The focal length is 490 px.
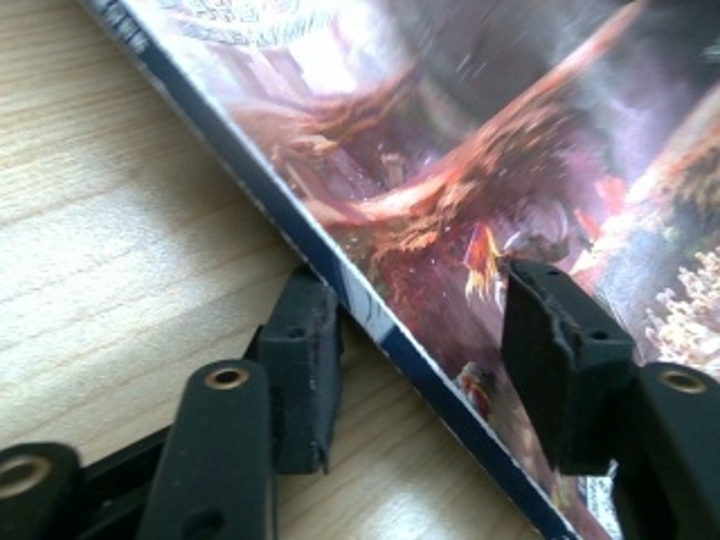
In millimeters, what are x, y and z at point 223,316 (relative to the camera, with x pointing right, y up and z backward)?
(-29, -10, -107)

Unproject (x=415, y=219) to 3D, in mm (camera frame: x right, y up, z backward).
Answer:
(12, 11, -110)

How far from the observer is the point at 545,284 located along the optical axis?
0.088 m

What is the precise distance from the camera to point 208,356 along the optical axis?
10.3cm

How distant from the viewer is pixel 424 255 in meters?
0.107

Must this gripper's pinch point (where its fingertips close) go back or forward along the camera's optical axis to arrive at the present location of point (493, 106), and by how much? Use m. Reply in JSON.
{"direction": "forward", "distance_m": 0.023}

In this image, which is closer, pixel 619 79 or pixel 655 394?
pixel 655 394

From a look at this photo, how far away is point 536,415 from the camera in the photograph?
0.085 metres

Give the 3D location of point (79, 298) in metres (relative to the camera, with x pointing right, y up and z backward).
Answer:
(-0.056, -0.006, -0.099)

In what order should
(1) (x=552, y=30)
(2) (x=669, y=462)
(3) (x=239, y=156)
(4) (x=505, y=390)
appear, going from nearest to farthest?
(2) (x=669, y=462) < (3) (x=239, y=156) < (4) (x=505, y=390) < (1) (x=552, y=30)

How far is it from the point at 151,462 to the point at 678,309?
0.143 metres

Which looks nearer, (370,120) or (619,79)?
(370,120)

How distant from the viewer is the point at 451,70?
134 millimetres

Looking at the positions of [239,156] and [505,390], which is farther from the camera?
[505,390]

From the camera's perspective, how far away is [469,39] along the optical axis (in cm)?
14.1

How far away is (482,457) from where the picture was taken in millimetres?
86

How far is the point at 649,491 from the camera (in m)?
0.064

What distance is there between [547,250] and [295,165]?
69 millimetres

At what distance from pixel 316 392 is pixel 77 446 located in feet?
0.167

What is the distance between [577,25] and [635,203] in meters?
0.064

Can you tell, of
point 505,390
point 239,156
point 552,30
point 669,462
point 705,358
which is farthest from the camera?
point 552,30

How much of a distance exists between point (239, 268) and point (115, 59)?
60 mm

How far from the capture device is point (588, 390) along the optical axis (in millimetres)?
72

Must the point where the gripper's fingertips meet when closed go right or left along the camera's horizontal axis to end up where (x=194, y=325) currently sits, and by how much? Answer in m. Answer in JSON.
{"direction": "left", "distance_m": 0.048}

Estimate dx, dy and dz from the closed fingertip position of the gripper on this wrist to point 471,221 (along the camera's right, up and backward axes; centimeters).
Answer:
(1.4, 1.9, -0.4)

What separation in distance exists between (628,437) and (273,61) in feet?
0.327

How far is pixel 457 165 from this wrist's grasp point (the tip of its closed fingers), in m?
0.037
